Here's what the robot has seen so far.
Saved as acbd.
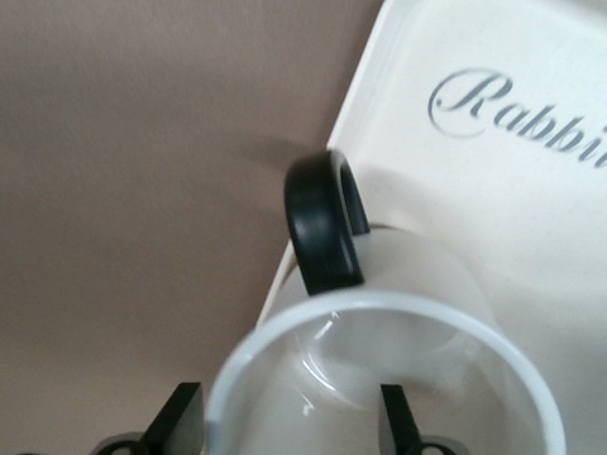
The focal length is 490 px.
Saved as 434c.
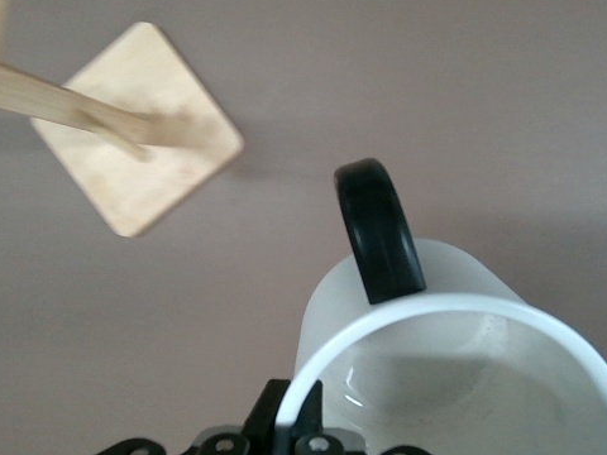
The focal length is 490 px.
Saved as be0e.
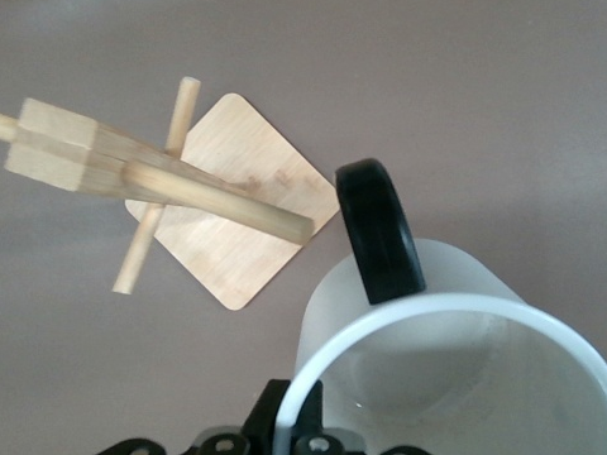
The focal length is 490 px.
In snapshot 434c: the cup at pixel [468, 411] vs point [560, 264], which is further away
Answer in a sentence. Between point [560, 264] and the cup at pixel [468, 411], the one that lies farther from the camera is point [560, 264].
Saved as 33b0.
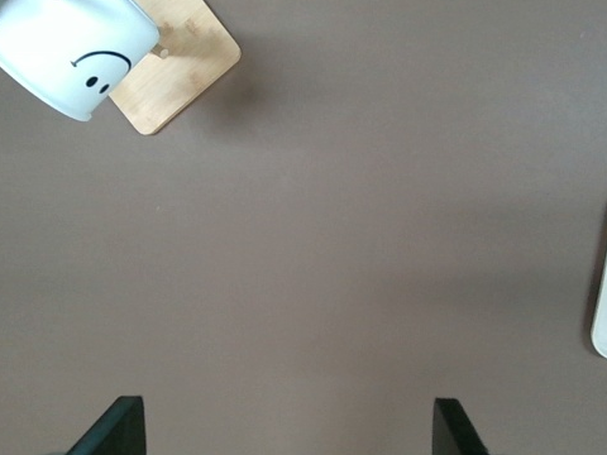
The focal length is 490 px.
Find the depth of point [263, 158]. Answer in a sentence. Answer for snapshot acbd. The camera depth at point [263, 158] is 203 mm.
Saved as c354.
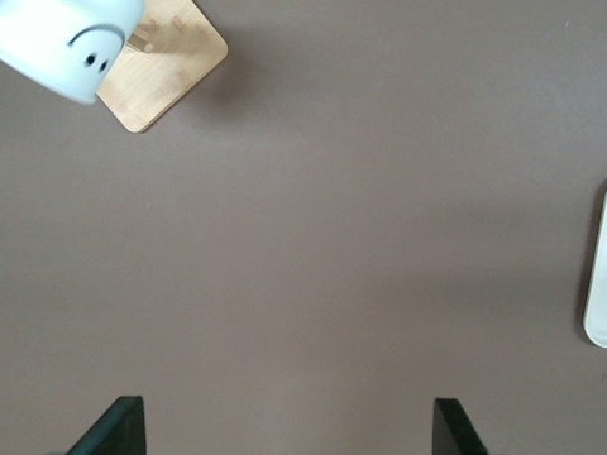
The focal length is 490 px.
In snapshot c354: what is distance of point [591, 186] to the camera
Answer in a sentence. From the lens, point [591, 186] is about 581 mm away.
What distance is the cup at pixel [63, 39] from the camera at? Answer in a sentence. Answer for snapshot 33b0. The cup at pixel [63, 39] appears at a camera distance of 317 mm.
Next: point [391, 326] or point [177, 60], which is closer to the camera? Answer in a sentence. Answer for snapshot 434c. When point [391, 326] and point [177, 60] are compared by distance to the camera, the closer is point [391, 326].
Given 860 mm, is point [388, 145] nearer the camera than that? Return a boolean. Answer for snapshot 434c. True
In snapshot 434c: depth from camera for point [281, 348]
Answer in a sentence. The camera depth at point [281, 348] is 510 mm.
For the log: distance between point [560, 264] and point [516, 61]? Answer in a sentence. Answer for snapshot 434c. Going straight from point [560, 264] to point [516, 61] covers 206 mm.
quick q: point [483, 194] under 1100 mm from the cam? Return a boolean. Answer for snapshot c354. True
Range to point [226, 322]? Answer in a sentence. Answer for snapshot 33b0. Along the camera's viewing axis, point [226, 322] is 645 mm out.
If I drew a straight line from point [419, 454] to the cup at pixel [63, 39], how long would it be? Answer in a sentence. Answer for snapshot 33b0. From point [419, 454] to the cup at pixel [63, 39] it is 621 mm.
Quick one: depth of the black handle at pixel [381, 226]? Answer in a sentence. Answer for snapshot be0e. The range from the camera to the black handle at pixel [381, 226] is 122 mm.
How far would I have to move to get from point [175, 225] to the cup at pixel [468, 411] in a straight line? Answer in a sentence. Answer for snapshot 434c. The distance from point [175, 225] to the cup at pixel [468, 411] is 387 mm.
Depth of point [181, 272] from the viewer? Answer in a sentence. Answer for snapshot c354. The distance from the camera to point [181, 272] is 641 mm.
